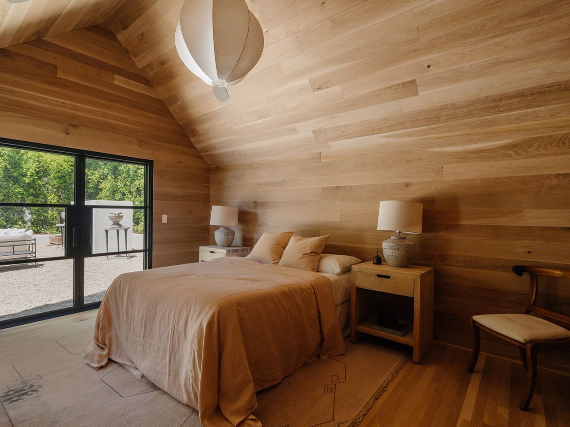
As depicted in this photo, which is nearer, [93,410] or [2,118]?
[93,410]

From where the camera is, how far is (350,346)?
269 centimetres

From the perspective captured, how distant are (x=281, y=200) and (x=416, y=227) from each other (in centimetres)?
184

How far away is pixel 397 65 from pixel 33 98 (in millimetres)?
3446

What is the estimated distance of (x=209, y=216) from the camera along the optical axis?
4888mm

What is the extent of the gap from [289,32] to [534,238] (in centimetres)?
254

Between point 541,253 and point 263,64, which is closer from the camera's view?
point 541,253

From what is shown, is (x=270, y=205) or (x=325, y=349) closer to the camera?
(x=325, y=349)

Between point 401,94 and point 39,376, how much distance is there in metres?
3.45

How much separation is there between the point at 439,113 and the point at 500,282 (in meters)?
1.46

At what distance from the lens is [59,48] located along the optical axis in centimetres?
315

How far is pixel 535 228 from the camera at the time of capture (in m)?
2.41

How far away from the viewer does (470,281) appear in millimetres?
2677

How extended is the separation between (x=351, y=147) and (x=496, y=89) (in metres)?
1.32

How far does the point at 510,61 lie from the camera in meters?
2.13

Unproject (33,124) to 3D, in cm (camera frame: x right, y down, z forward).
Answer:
(-253, -90, 306)

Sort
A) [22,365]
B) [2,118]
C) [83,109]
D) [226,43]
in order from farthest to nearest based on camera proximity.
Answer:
[83,109], [2,118], [22,365], [226,43]

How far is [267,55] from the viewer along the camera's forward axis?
287 centimetres

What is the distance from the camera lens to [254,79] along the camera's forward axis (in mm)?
3143

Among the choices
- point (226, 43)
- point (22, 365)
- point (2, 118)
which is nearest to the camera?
point (226, 43)

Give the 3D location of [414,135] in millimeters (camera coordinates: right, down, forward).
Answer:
(1165, -705, 2842)

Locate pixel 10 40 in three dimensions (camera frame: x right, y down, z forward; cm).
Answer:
(-247, -156, 273)

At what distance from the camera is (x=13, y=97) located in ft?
9.59
